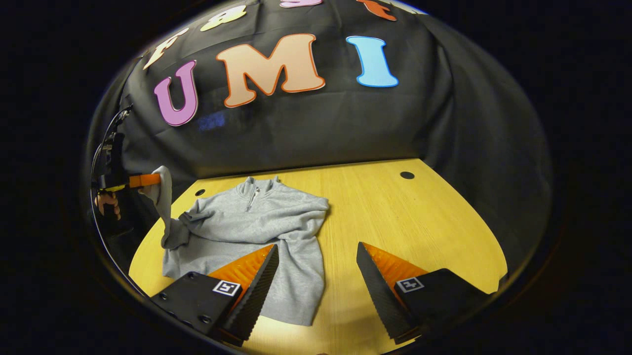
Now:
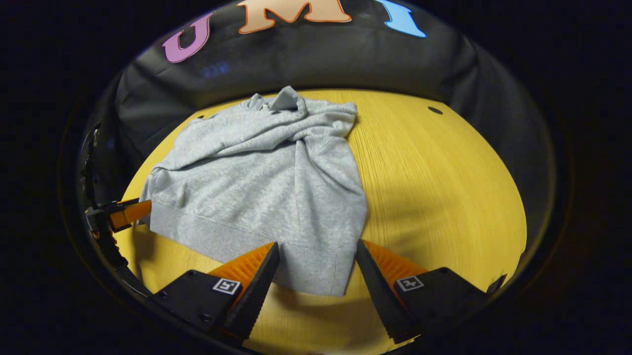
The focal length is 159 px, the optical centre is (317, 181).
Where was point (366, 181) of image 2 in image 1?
[328, 269]
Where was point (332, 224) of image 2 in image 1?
[303, 297]
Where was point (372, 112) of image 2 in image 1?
[344, 197]
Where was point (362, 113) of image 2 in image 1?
[335, 200]
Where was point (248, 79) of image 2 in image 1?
[240, 157]
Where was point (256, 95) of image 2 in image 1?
[248, 180]
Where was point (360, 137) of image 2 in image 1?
[329, 229]
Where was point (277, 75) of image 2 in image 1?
[264, 155]
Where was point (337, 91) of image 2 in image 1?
[317, 171]
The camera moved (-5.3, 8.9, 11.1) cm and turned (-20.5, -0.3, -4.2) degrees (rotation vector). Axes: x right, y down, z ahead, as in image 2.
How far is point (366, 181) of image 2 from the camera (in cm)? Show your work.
Match in image 1: (328, 269)
Lens distortion: too large to triangulate
Depth by eye ≈ 20.5 cm
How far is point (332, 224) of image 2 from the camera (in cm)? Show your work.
Match in image 1: (303, 297)
Lens distortion: too large to triangulate
Depth by eye ≈ 16.3 cm
